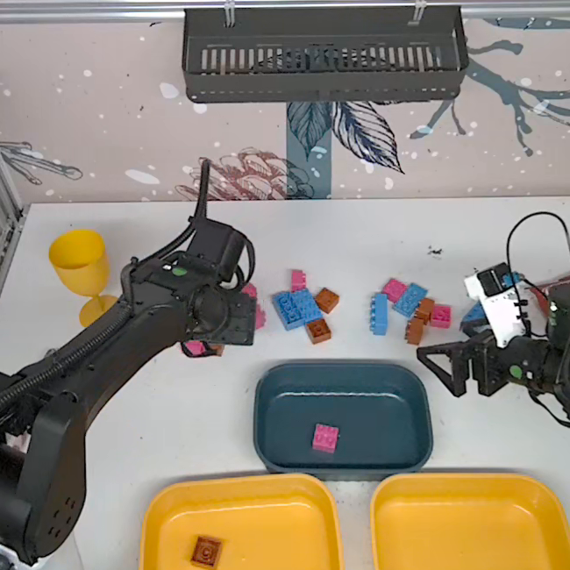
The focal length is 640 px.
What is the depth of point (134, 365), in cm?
59.6
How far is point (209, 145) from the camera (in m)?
1.204
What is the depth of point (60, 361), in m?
0.528
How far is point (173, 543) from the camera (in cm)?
83.5
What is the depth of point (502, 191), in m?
1.285
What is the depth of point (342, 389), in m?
0.980
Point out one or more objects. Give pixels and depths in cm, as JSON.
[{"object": "large blue lego brick", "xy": [296, 308], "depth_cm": 107.2}, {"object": "brown lego brick upside down", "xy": [205, 552], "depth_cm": 81.2}, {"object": "blue lego brick right group", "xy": [413, 294], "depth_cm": 110.6}, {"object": "blue upright lego brick", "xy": [380, 312], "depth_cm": 106.2}]
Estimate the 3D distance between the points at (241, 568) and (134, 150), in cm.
74.7
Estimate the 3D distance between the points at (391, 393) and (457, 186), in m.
0.503
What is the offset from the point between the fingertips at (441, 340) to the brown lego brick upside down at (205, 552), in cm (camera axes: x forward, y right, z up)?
-3.2, -30.8, -26.5
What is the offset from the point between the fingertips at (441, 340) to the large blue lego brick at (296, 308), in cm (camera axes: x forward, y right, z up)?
22.8, -18.7, 2.6
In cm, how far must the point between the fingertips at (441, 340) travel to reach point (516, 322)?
12.0
